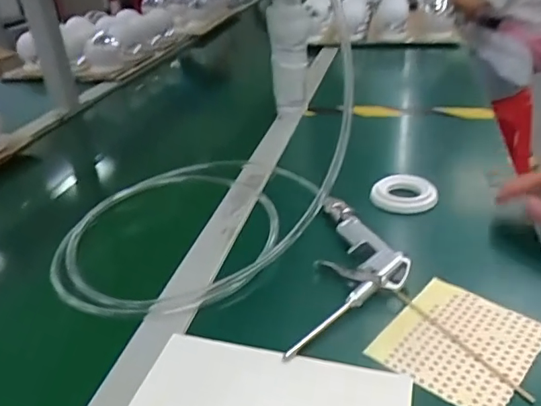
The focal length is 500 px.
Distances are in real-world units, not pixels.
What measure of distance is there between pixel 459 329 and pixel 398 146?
0.440 m

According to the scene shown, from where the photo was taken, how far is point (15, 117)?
1200 mm

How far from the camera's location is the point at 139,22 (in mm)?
1381

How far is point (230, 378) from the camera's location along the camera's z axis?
0.380 metres

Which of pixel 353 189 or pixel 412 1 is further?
pixel 412 1

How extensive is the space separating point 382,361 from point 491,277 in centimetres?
55.9

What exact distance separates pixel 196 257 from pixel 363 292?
0.189 metres

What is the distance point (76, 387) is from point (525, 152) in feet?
6.639

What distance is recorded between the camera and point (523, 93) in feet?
6.080

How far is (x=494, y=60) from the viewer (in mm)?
1750

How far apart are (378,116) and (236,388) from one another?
574 mm

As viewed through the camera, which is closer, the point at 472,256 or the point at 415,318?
the point at 415,318

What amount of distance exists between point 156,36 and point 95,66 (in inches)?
10.93

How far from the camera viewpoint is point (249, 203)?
578 millimetres

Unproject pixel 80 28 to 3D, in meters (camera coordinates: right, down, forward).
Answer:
(-0.498, -0.459, 1.322)

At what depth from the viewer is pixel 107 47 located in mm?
1146

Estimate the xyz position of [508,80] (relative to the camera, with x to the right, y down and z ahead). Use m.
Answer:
(0.845, -0.433, 1.785)

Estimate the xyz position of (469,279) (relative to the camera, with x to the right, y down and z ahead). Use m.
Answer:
(0.341, 0.132, 0.862)

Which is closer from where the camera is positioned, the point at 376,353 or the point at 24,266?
the point at 376,353

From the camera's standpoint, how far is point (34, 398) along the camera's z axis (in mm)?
691

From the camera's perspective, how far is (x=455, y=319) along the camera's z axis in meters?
0.407

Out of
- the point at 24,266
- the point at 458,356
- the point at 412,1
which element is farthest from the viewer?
the point at 412,1

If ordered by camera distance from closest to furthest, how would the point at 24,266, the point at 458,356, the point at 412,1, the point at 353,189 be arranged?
the point at 458,356 < the point at 24,266 < the point at 353,189 < the point at 412,1
